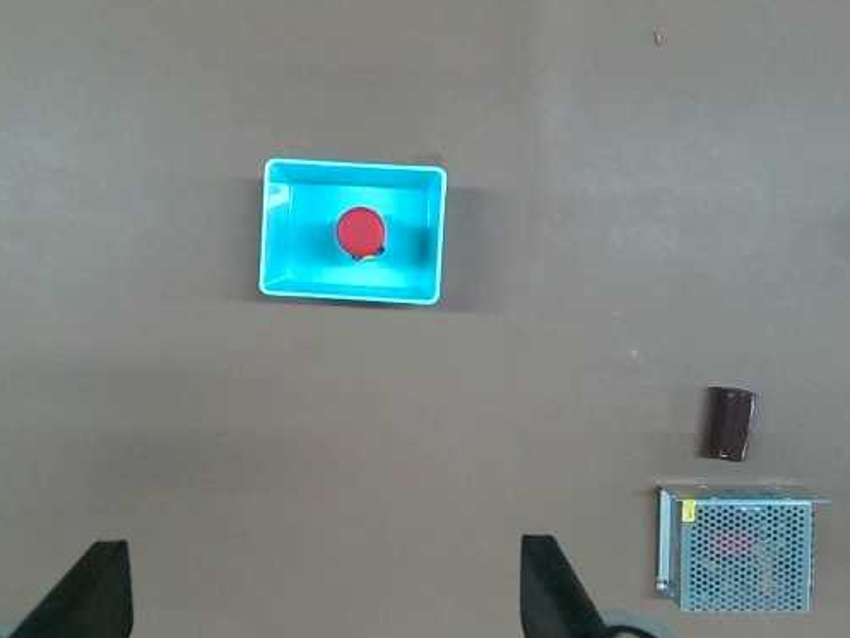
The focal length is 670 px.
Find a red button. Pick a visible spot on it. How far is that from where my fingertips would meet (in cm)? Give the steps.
Where the fingertips would meet: pixel (329, 553), depth ≈ 16.4 cm
Red button: pixel (360, 228), depth ≈ 51.4 cm
Forward = object depth - fingertip depth = 51.4 - 16.4 = 35.0 cm
Right of the fingertips ≈ 0.2 cm
Down from the fingertips ≈ -12.0 cm
Straight-line distance = √(forward² + right² + down²) = √(35.0² + 0.2² + (-12.0)²) = 37.0 cm
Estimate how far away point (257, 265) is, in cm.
59.8
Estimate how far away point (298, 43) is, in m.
0.59
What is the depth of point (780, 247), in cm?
57.8
